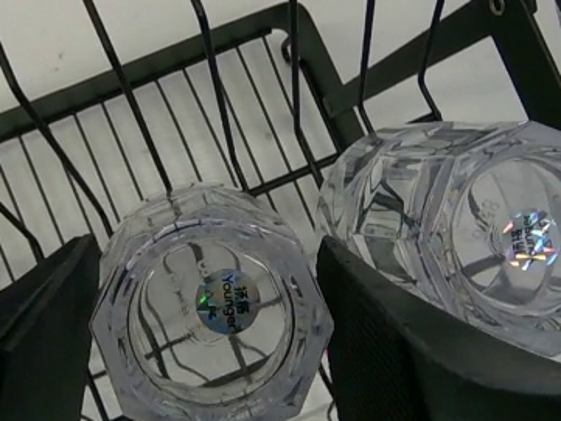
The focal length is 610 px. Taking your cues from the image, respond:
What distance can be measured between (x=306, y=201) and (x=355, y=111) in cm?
7.0

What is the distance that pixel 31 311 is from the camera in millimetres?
95

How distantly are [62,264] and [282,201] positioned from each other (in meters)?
0.27

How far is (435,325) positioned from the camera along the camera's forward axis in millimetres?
95

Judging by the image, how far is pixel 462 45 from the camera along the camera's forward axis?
19.1cm

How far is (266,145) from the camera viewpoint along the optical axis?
0.38m

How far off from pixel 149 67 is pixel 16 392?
0.930ft

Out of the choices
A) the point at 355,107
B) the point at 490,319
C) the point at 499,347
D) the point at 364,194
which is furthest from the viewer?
the point at 355,107

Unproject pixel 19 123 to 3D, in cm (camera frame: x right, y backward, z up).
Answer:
(-15.0, -33.6, 5.0)

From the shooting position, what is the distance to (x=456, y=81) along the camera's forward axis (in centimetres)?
41.3

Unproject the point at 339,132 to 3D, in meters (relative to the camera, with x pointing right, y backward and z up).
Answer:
(0.035, -0.370, 0.047)

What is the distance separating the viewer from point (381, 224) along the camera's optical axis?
0.493 feet

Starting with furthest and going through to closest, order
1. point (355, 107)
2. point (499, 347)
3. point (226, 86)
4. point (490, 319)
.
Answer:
point (226, 86) → point (355, 107) → point (490, 319) → point (499, 347)

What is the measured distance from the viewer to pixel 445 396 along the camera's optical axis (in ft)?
0.24

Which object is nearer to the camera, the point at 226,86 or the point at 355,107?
the point at 355,107

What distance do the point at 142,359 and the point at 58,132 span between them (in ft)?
0.84

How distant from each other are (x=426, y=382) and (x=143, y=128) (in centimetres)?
30.3

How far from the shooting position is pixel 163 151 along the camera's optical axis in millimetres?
374

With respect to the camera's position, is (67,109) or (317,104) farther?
(317,104)

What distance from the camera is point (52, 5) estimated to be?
14.45 inches

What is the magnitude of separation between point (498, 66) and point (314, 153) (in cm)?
14.1

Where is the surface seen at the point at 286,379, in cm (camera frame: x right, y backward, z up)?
(0.1, -13.6, -3.6)
